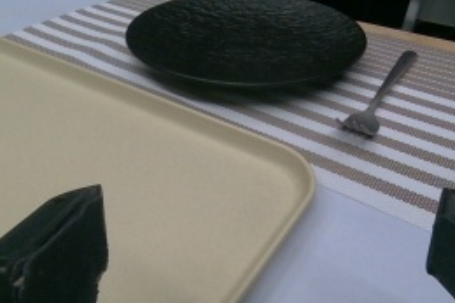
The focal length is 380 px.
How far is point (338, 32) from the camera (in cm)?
34.8
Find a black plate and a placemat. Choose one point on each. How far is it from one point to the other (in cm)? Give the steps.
Black plate: at (223, 39), depth ≈ 35.6 cm
Placemat: at (452, 112), depth ≈ 28.2 cm
Difference across the image ≈ 19.1 cm
Depth difference = 35.6 − 28.2 = 7.4 cm
Total distance = √(difference across the image² + depth difference²) = √(19.1² + 7.4²) = 20.5 cm
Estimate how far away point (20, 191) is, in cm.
21.2
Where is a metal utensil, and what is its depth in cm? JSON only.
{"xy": [361, 121], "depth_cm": 25.6}
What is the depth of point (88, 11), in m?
0.437
